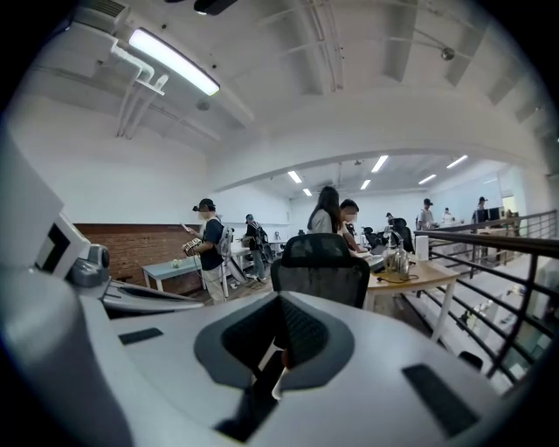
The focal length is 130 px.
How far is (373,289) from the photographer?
0.704 meters

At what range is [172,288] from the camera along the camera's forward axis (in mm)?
1877

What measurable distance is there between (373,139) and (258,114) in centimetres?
198.2

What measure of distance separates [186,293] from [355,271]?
286.8cm

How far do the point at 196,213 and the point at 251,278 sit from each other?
76.16 inches

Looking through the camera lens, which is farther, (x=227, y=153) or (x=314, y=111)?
(x=227, y=153)

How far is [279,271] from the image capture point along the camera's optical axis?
0.708 meters

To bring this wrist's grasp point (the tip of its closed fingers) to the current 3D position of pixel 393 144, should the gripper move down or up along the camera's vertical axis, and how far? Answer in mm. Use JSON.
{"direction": "up", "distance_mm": 1153}

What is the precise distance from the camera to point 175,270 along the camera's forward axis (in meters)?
1.409

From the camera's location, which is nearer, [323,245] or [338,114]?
[323,245]

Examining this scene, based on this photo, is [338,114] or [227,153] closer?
[338,114]

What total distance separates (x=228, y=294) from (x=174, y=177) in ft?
7.783

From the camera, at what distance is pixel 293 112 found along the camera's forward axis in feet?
5.750

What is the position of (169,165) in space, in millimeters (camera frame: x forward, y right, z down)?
(1813, -1969, -1089)

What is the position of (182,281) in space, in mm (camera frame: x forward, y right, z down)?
(2087, -1853, 1047)

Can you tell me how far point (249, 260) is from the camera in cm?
381.0

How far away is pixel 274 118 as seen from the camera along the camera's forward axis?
1.885m

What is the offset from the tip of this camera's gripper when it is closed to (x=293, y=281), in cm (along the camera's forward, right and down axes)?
(57.0, 8.1, 24.1)

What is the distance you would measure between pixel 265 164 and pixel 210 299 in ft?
8.283

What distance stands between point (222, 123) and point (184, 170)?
44.87 inches

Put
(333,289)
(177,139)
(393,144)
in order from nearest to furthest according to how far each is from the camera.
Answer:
(333,289)
(393,144)
(177,139)

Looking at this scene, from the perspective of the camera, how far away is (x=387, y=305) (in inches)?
53.74

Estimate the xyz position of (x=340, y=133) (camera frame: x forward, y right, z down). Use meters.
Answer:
(1.536, 0.843, -1.316)

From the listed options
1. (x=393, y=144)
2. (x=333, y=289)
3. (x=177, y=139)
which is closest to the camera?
(x=333, y=289)

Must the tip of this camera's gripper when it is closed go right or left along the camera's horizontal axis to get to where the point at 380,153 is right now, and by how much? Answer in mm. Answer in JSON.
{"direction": "right", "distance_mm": 1374}

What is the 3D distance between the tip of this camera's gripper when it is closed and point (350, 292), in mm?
633

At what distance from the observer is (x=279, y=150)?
6.217 ft
